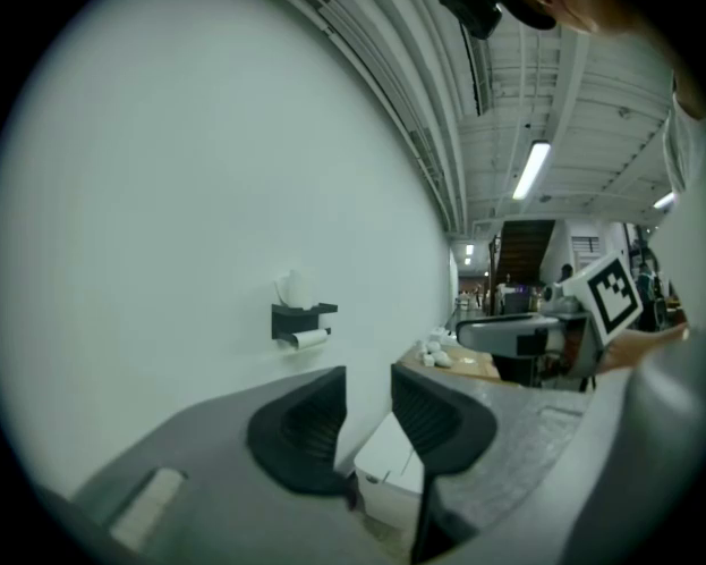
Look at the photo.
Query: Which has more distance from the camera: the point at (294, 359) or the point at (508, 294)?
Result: the point at (508, 294)
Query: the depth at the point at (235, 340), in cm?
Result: 32.6cm
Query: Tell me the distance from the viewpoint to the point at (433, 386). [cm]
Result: 6.9cm
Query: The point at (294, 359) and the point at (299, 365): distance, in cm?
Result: 3.3cm
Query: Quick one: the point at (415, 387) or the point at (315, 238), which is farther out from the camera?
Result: the point at (315, 238)
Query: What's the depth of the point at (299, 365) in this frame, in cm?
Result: 46.8cm
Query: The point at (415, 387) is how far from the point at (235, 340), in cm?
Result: 39.0cm
